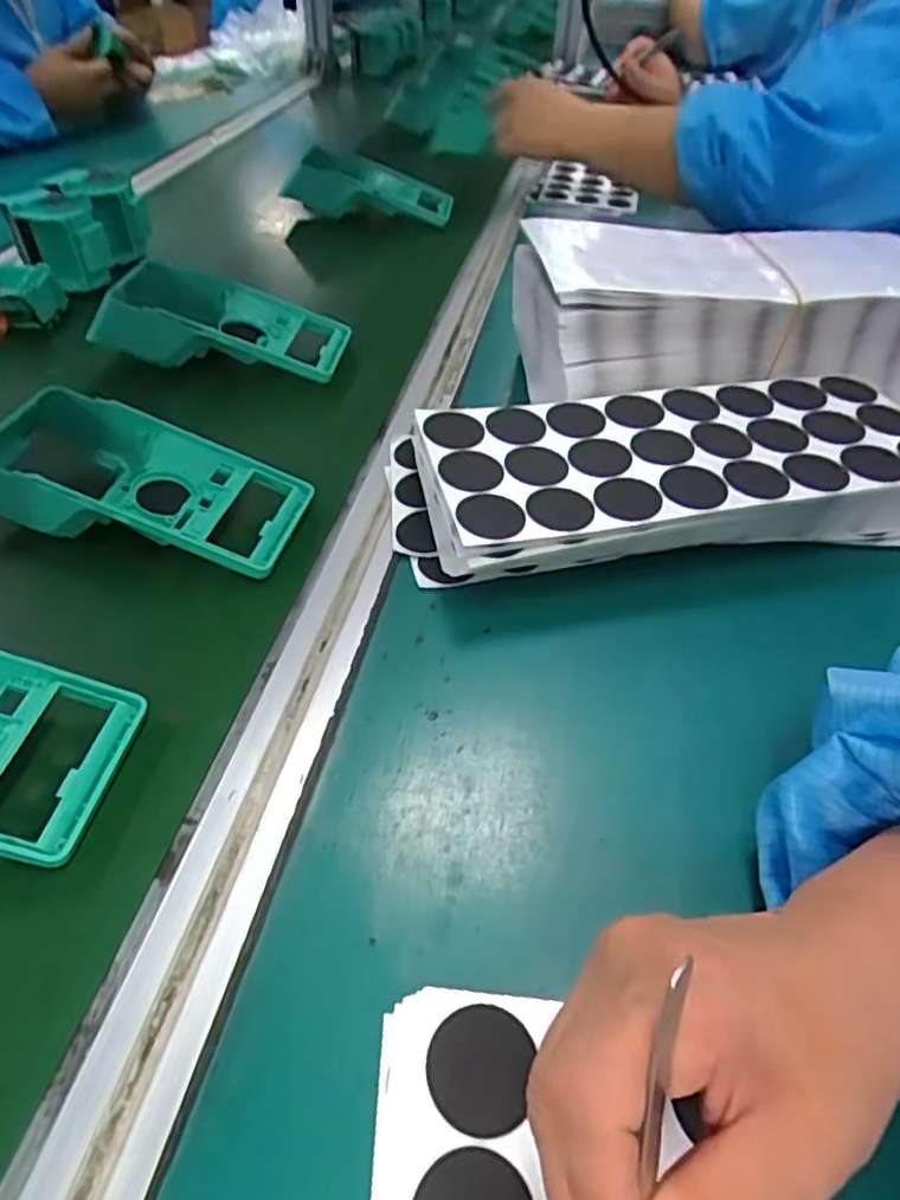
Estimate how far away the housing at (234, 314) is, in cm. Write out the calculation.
Opposite edges: (103, 295), (338, 366)
True span ≈ 19.1 cm
Apparent span = √((338 − 103)² + (366 − 295)²) = 245 px
Focal length ≈ 710 px
Distance from the camera = focal length × true span ÷ apparent span = 710 × 19.1 ÷ 245 = 55.4 cm
